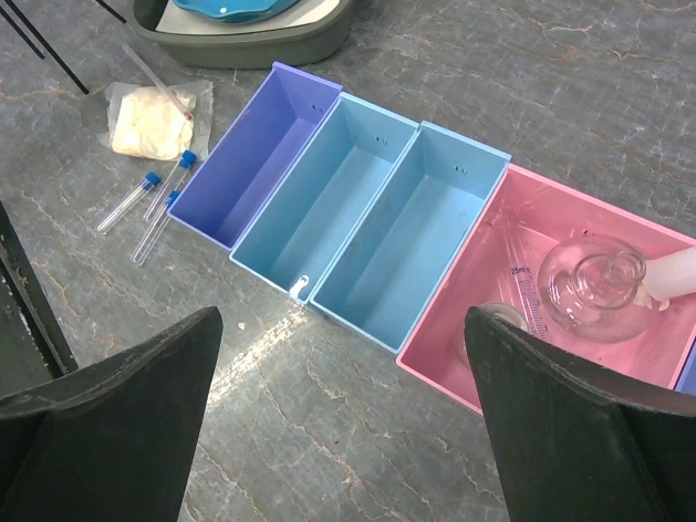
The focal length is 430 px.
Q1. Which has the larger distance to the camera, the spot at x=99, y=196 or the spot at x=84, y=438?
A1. The spot at x=99, y=196, it's more distant.

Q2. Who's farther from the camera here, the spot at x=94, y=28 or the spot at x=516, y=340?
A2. Looks like the spot at x=94, y=28.

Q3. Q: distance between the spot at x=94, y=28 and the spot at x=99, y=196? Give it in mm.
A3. 259mm

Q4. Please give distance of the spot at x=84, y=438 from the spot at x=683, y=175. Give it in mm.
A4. ~453mm

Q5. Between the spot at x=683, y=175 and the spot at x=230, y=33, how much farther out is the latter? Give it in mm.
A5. Around 101mm deeper.

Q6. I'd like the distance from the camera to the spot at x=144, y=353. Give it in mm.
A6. 103mm, roughly.

